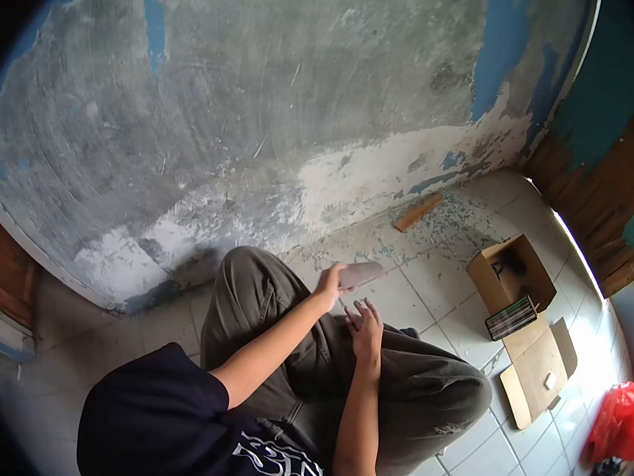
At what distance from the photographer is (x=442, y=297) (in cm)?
63.1

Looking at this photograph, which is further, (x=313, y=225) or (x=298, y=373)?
(x=313, y=225)

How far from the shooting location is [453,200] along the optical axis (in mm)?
853

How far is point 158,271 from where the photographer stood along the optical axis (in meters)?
0.534

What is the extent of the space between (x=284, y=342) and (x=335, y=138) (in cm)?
40.5

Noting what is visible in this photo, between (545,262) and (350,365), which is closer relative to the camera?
(350,365)

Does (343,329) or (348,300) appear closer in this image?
(343,329)

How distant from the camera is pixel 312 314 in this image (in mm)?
449

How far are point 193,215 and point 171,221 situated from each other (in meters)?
0.051

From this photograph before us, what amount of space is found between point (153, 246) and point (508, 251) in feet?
3.443

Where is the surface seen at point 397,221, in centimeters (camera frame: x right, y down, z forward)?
(26.7, -5.6, 79.0)

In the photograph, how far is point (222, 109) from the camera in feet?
1.063

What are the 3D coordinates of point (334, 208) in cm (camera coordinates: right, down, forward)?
(4.7, -8.0, 67.3)

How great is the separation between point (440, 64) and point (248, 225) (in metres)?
0.588

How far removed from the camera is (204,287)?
26.62 inches

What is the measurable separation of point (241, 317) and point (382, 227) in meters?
0.539

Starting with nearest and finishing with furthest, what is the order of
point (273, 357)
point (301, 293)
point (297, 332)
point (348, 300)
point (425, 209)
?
point (273, 357) < point (297, 332) < point (301, 293) < point (348, 300) < point (425, 209)

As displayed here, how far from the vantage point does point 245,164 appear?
434 millimetres

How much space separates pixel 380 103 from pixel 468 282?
58.5 cm

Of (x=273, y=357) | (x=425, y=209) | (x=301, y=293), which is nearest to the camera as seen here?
(x=273, y=357)

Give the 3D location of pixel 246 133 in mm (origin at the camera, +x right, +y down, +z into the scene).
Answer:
(-123, -178, 381)

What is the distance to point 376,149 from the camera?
55.2 centimetres

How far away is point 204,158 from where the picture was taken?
378 mm
